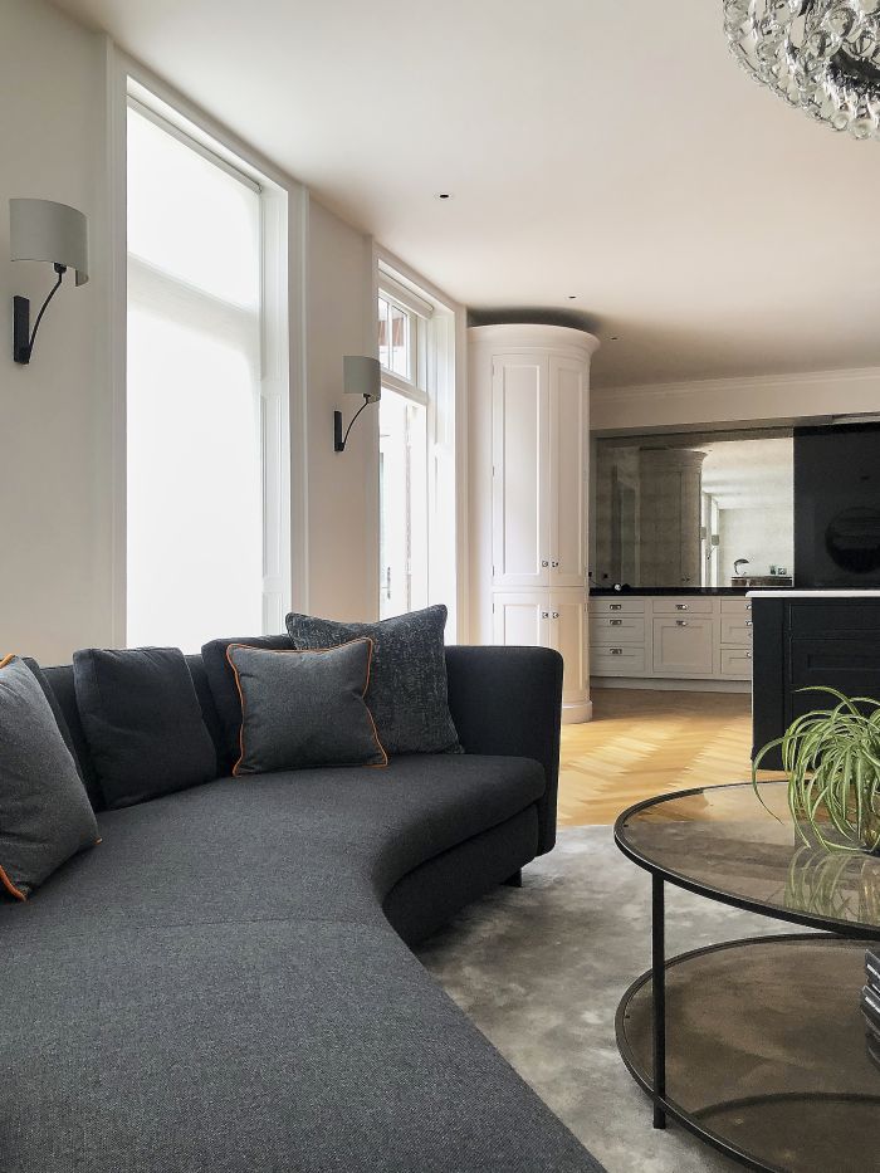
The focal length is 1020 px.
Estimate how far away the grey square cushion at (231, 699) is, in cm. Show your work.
Endpoints: (287, 635), (224, 766)
True size ≈ 40.4 cm
Size in the image = √((287 - 224)² + (766 - 635)²) = 145 px
Distance = focal length × true size / size in the image = 1020 × 40.4 / 145 = 284.2 cm
